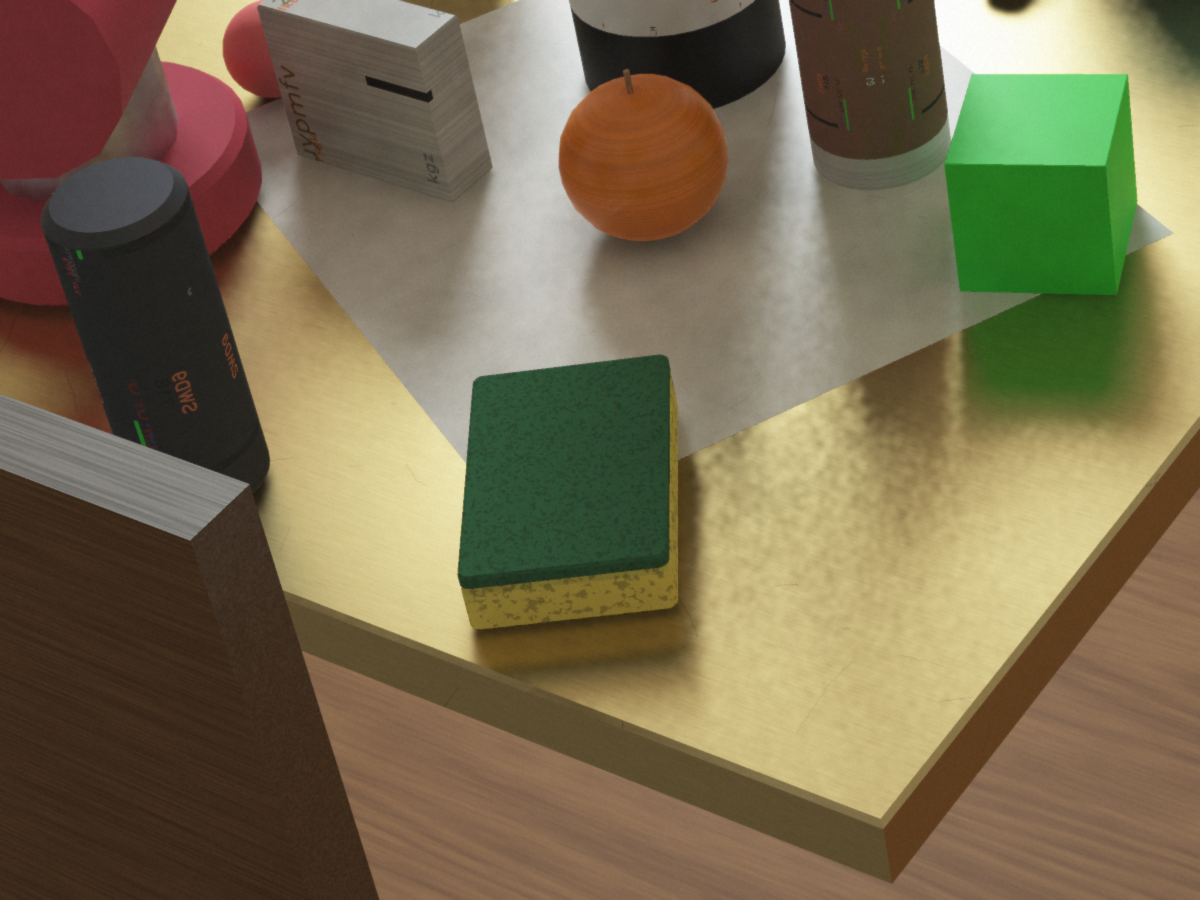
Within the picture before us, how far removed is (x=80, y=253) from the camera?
1112mm

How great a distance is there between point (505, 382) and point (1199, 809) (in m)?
1.02

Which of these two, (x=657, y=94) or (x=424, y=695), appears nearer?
(x=424, y=695)

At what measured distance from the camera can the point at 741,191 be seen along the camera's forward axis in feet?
4.25

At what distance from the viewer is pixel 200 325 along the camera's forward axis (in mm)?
1143

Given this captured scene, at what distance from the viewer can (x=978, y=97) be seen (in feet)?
3.98

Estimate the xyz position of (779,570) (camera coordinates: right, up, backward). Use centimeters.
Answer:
(6.3, -4.2, -111.8)

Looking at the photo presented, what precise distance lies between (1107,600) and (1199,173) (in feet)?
0.72

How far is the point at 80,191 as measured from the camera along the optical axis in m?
1.13

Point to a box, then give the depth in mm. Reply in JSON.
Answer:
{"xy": [379, 91], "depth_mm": 1308}

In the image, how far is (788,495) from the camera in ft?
3.77

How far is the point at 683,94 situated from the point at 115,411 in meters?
0.26

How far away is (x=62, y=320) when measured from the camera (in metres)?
1.31

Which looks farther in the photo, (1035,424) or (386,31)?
(386,31)

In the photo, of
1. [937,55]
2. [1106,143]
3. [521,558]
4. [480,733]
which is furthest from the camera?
[480,733]

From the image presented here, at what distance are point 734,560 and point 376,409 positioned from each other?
0.576 feet

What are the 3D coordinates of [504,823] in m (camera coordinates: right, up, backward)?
(-0.065, -0.253, -2.170)

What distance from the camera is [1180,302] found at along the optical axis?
119.4 centimetres

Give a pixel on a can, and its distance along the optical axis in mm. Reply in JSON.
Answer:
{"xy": [154, 316], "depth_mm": 1129}
